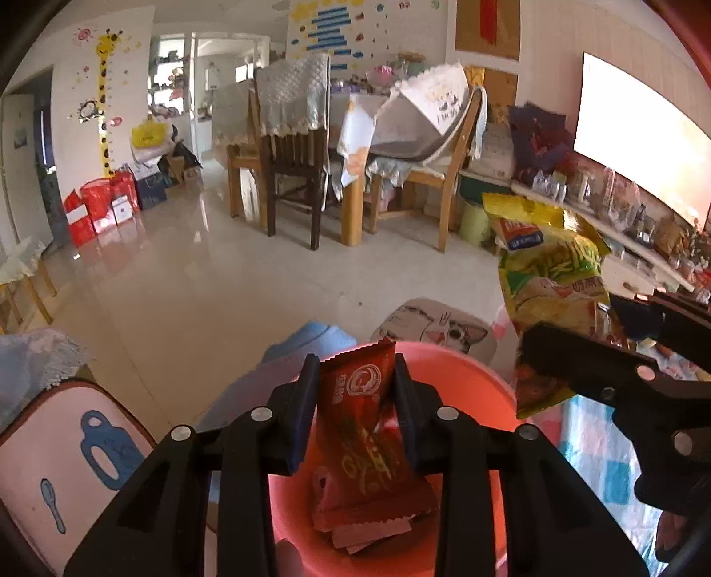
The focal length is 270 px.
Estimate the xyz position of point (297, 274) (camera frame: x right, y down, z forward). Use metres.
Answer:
(-0.266, -0.087, 1.186)

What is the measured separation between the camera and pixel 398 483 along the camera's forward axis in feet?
0.238

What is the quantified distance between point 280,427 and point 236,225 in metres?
1.734

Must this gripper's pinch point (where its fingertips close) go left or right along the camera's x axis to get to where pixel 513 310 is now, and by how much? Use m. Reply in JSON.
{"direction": "right", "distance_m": 0.060}

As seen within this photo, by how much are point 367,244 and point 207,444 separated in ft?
4.553

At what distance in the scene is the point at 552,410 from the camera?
226mm

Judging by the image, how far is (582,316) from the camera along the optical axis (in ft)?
0.240

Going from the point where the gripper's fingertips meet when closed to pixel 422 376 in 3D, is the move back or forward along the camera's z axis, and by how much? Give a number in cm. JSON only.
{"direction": "forward", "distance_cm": 10.9}

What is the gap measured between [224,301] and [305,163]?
69.8 centimetres

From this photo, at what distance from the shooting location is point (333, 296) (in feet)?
3.533

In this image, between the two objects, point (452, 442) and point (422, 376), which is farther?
point (422, 376)

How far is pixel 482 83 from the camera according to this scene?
114.7 centimetres

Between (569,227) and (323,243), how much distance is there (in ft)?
4.473

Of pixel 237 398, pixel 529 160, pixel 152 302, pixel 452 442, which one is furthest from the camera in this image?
pixel 529 160

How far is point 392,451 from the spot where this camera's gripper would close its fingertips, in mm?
54

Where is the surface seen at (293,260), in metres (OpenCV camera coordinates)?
(-0.303, -0.157, 1.269)

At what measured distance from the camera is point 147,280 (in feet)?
3.596

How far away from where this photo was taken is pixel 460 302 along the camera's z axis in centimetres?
108.6

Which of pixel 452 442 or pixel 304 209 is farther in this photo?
pixel 304 209

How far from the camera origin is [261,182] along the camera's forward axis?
1318mm

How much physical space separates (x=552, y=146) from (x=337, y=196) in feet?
3.820

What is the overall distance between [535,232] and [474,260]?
1.397m

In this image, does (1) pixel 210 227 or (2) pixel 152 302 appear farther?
(1) pixel 210 227

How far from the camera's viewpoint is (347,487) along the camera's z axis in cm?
7.7

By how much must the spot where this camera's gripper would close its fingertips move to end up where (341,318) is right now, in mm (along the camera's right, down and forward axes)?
(-60, 54, 853)

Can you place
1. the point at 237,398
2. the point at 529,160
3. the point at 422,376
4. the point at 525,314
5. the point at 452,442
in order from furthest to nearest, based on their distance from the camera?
the point at 529,160 > the point at 422,376 > the point at 237,398 > the point at 525,314 > the point at 452,442

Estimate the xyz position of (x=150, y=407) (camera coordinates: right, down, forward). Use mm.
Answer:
(-635, 349, 605)
